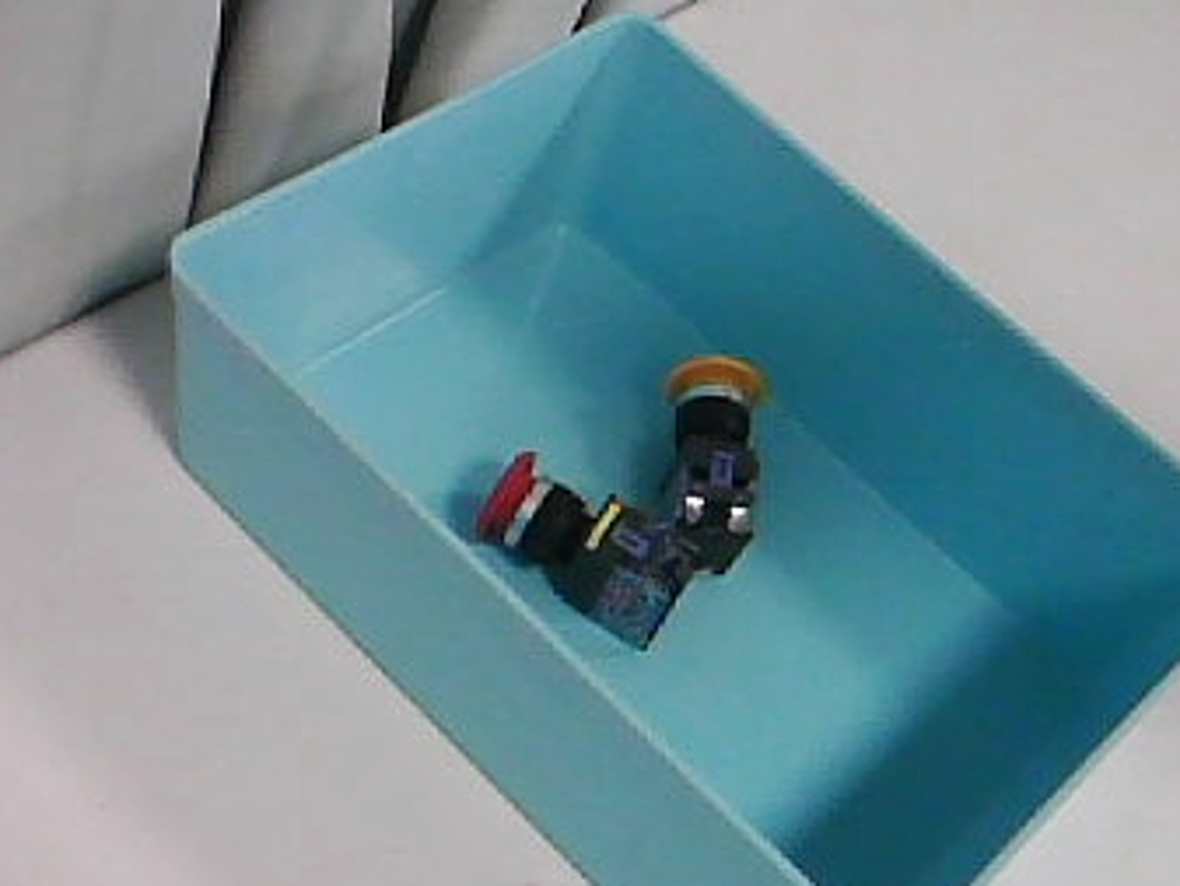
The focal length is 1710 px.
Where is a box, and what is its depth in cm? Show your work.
Position in the image: (982, 569)
Opposite edges: (437, 718), (890, 222)
Size in pixels = sqrt((890 - 437)^2 + (718 - 222)^2) = 672 px
True size ≈ 24.5 cm
Depth = focal length * true size / size in pixels = 1710 * 24.5 / 672 = 62.3 cm
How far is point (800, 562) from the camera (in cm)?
65.8
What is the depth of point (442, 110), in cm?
58.5
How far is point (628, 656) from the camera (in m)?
0.61
